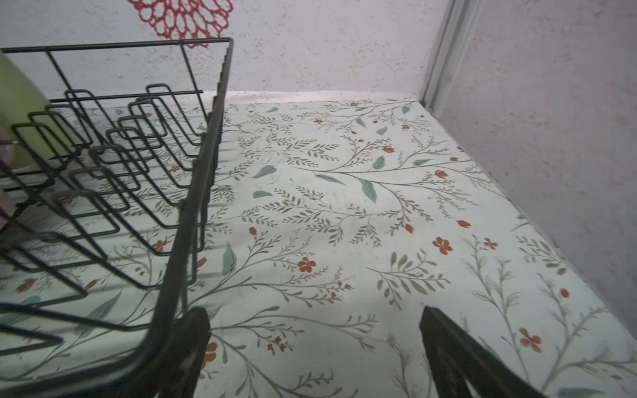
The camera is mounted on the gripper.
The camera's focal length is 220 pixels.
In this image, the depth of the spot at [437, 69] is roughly 430mm.
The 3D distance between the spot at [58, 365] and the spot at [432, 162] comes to 386mm.
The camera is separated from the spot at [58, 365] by 144mm.
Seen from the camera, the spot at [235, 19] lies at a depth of 381mm.
